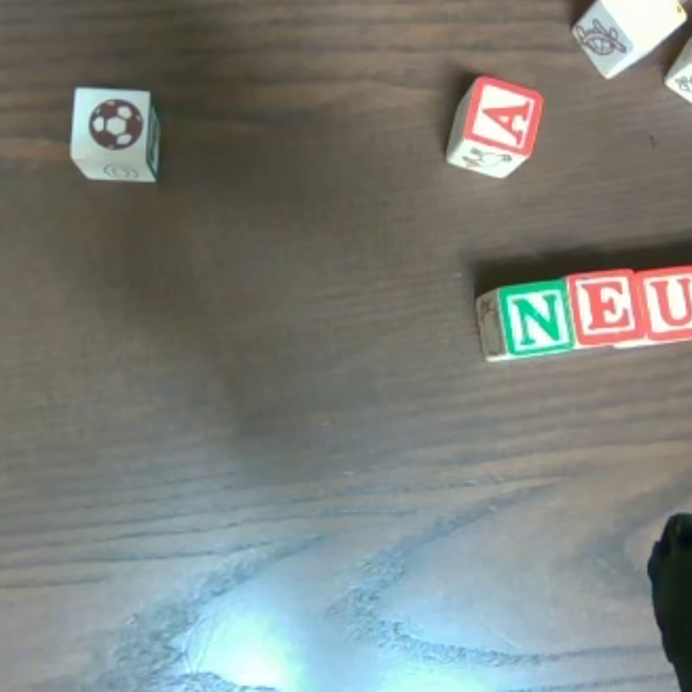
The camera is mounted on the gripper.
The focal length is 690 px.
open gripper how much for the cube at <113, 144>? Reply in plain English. Side to side, the width of the cube at <113, 144> is about 3.3 cm.
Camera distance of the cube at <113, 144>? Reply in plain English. The cube at <113, 144> sits 27.3 cm from the camera.
